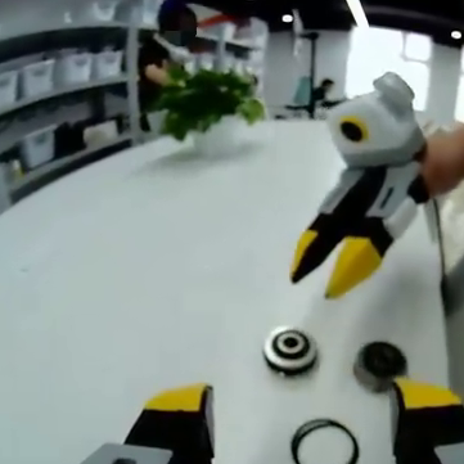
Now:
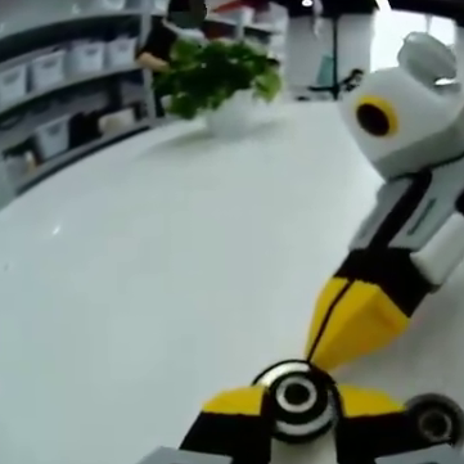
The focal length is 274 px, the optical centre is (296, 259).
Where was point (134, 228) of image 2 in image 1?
[148, 236]
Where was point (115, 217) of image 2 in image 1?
[127, 227]
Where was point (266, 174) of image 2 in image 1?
[253, 193]
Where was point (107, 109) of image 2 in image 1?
[91, 121]
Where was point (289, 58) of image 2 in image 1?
[267, 74]
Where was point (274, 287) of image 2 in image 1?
[268, 278]
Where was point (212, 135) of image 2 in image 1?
[201, 155]
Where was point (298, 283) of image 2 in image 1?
[285, 275]
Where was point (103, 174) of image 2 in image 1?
[102, 187]
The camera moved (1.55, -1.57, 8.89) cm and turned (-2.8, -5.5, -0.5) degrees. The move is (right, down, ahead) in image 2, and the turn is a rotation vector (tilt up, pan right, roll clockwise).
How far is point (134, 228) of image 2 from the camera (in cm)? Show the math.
Same point in image 1: (148, 236)
Lens distortion: too large to triangulate
Estimated depth: about 29.9 cm
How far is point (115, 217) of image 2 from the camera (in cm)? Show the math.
Same point in image 1: (127, 227)
Lens distortion: too large to triangulate
Estimated depth: about 32.7 cm
